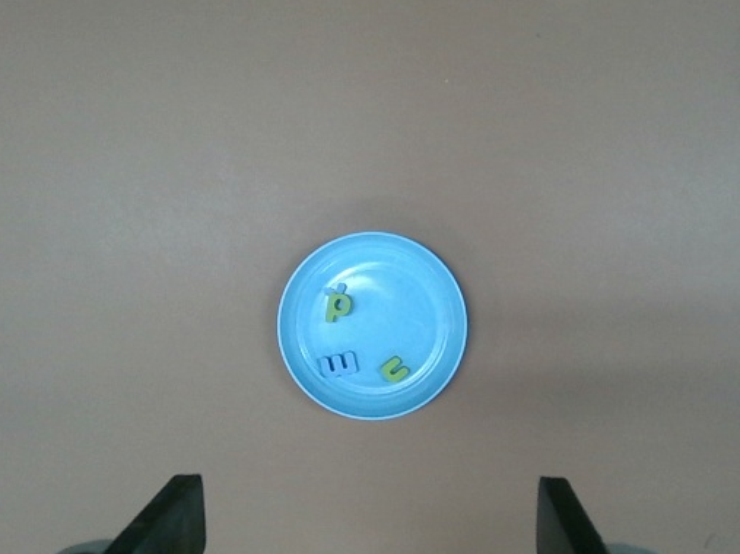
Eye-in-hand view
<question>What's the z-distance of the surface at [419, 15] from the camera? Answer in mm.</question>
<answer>611mm</answer>
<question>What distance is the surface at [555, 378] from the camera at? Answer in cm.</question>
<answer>61.6cm</answer>
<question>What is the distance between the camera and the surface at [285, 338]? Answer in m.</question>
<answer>0.605m</answer>
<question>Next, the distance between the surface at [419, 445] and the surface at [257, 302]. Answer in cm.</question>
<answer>23.9cm</answer>
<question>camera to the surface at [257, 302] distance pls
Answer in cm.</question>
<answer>62.6cm</answer>
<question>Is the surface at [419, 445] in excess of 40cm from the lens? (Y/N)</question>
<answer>Y</answer>
